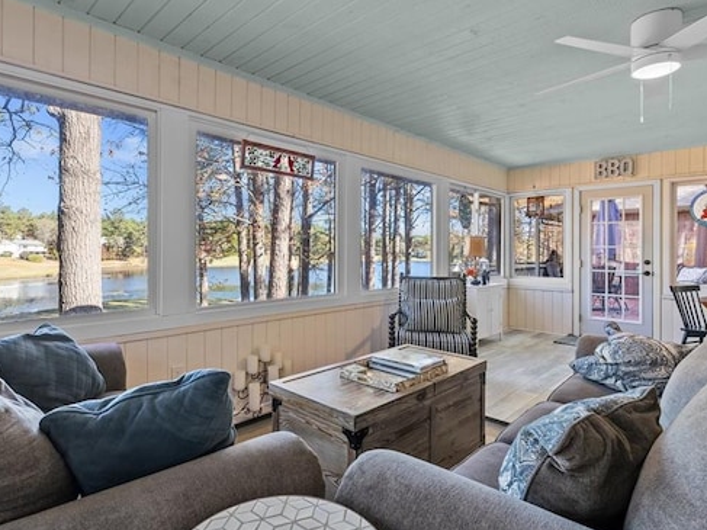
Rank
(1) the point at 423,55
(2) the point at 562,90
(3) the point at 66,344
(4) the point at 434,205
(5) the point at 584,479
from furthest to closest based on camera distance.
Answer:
(4) the point at 434,205 → (2) the point at 562,90 → (1) the point at 423,55 → (3) the point at 66,344 → (5) the point at 584,479

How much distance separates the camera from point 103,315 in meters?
2.36

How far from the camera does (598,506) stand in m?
0.81

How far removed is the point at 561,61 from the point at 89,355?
3246mm

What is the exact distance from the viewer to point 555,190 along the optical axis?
575cm

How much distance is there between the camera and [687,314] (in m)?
3.92

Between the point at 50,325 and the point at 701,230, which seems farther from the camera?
the point at 701,230

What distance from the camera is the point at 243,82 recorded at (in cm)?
290

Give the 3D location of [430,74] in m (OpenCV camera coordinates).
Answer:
(0.54, -1.35, 2.87)

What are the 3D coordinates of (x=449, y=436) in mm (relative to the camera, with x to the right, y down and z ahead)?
(510, 916, 2191)

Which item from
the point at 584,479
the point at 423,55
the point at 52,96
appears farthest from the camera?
the point at 423,55

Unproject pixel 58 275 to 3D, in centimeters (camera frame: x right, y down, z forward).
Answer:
(-167, 6, 224)

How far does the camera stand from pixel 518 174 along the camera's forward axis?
19.9ft

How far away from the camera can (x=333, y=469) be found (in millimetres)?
1851

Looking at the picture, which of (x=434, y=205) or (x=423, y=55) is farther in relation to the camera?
(x=434, y=205)

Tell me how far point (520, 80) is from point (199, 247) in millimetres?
2587

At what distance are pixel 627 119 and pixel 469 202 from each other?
2.03 meters

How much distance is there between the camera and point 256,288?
3125 mm

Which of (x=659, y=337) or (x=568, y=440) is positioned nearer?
(x=568, y=440)

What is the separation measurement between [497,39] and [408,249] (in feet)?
8.02

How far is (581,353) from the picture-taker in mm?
2520

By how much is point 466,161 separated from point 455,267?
137 cm

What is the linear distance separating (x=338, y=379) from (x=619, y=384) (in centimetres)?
141
